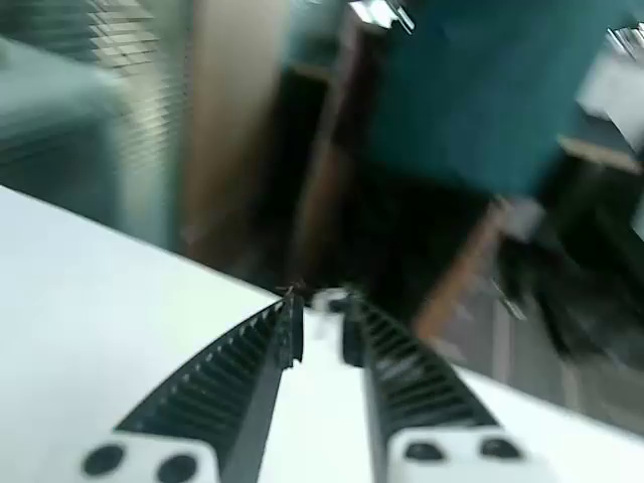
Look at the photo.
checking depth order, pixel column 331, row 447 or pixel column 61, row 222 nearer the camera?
pixel column 331, row 447

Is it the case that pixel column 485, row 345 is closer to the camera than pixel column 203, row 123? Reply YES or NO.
NO

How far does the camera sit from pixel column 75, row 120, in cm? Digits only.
90

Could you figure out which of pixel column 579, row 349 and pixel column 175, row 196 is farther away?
pixel column 579, row 349

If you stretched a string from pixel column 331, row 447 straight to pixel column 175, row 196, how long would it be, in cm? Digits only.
108

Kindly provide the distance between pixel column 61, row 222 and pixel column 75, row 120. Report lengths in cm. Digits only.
48

